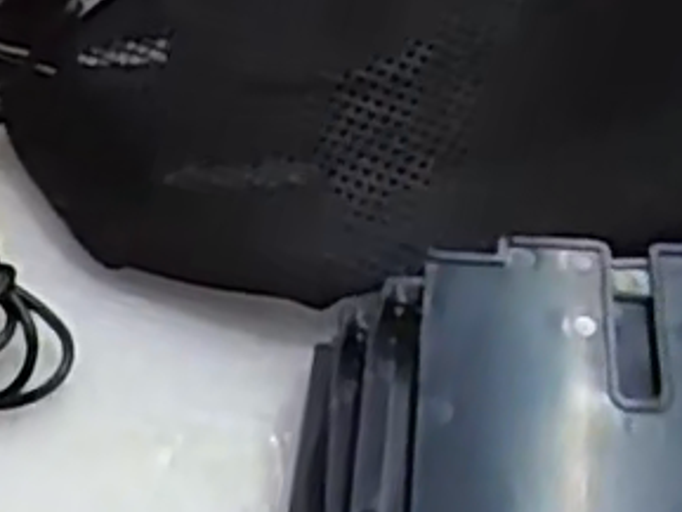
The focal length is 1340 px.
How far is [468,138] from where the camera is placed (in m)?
0.39

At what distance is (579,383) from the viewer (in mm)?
285

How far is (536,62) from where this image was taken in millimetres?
381

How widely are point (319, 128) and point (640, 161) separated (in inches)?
3.70

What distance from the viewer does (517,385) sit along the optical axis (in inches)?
11.19

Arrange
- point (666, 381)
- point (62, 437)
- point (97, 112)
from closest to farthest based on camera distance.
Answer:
point (666, 381) < point (62, 437) < point (97, 112)

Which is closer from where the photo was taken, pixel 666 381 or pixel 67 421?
pixel 666 381

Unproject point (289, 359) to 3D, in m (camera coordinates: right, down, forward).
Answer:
(-0.014, 0.029, 0.374)

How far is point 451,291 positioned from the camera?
300 millimetres

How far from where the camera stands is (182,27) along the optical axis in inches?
15.14

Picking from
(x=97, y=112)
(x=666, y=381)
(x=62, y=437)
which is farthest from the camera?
(x=97, y=112)

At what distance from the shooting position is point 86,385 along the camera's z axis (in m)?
0.38

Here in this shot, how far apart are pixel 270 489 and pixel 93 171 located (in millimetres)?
128

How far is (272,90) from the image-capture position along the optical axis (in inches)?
15.03

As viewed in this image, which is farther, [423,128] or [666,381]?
[423,128]

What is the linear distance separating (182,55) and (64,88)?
0.04 m

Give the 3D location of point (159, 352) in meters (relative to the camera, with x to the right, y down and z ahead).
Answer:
(-0.051, 0.027, 0.381)

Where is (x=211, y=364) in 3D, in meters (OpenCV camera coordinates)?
(-0.036, 0.030, 0.377)

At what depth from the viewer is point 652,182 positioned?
0.39 m

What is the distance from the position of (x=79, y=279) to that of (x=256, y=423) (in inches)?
2.95

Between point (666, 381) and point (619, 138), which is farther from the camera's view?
point (619, 138)

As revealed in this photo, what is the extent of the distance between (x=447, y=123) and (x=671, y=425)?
13.8 centimetres

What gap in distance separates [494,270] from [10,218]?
0.17 metres
